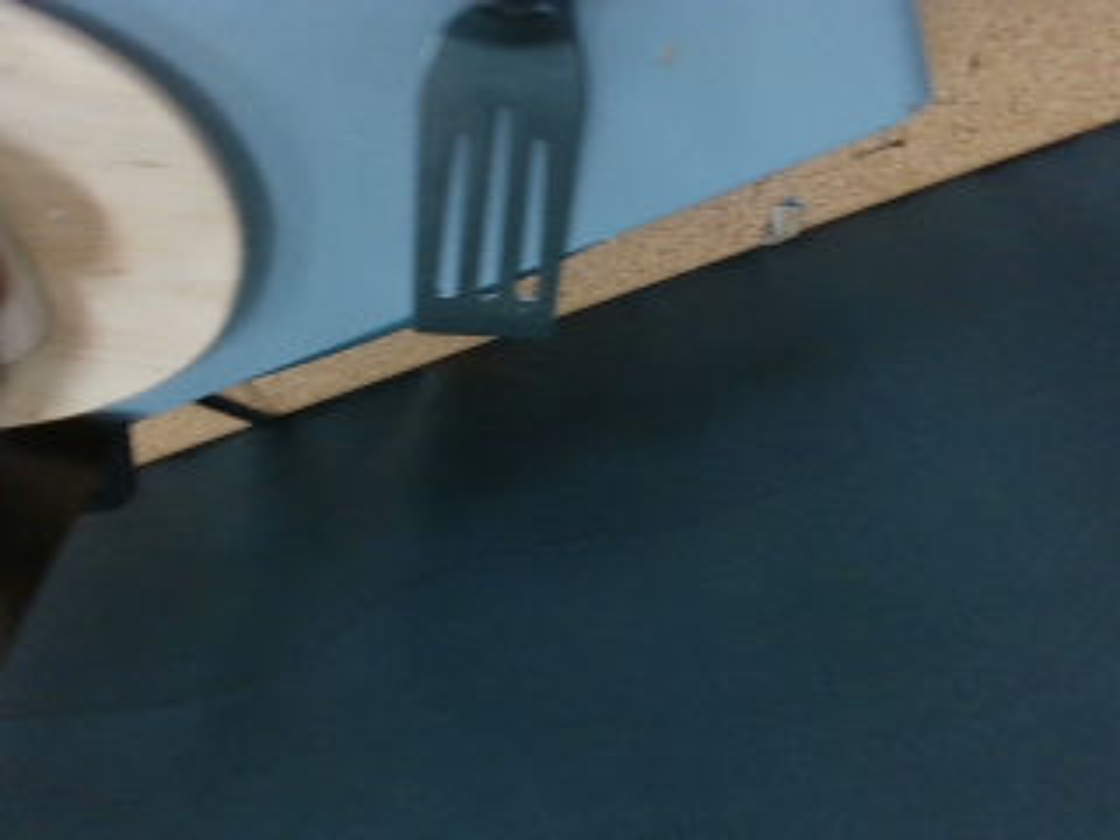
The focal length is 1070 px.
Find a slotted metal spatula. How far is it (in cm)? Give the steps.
Pixel: (502, 92)
Endpoints: (423, 164), (577, 169)
Apparent span = √((577 - 423)² + (169 - 164)²) = 154 px
Real span ≈ 4.1 cm
Depth = focal length × real span / apparent span = 1070 × 4.1 / 154 = 28.5 cm
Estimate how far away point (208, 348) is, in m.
0.293
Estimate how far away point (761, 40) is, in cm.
27.1
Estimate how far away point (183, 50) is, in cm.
26.4
